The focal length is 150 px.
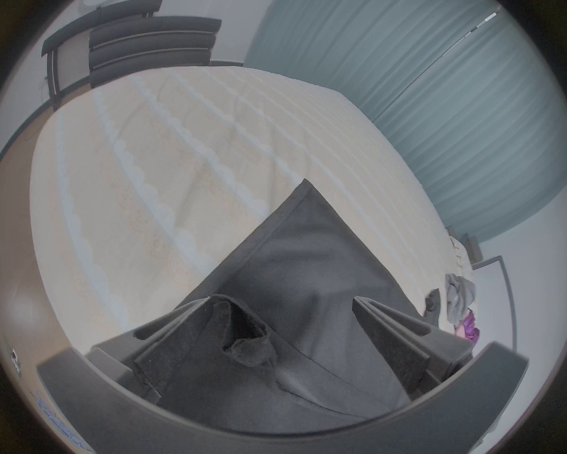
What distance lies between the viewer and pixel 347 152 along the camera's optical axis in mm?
330

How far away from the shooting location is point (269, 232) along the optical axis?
149 millimetres

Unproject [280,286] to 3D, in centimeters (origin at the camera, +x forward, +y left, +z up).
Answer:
(13.1, 0.2, -5.3)

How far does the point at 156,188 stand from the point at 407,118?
1.618 m

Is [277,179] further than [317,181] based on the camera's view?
No

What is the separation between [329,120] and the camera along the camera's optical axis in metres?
0.388

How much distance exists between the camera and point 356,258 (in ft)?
0.622

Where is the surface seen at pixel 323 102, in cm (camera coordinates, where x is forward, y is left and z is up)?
(47.4, -15.5, 47.4)

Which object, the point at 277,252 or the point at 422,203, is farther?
the point at 422,203

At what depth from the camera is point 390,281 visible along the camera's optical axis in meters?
0.208

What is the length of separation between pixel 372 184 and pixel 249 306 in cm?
35.6

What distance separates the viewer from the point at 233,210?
5.69 inches

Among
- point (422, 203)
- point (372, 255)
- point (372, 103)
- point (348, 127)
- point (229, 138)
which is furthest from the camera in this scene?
point (372, 103)

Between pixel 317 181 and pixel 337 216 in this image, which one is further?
pixel 317 181

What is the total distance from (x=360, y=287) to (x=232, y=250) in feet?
0.518

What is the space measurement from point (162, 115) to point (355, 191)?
1.104ft

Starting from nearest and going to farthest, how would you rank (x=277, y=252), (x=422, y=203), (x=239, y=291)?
(x=239, y=291), (x=277, y=252), (x=422, y=203)

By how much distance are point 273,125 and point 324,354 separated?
12.94 inches

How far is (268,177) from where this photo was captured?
0.180 meters

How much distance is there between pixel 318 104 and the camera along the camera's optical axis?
425 millimetres

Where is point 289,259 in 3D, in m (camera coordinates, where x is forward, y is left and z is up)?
(0.146, -0.006, -0.031)

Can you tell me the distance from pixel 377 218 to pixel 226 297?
0.959ft

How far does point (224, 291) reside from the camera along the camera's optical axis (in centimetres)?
10.9
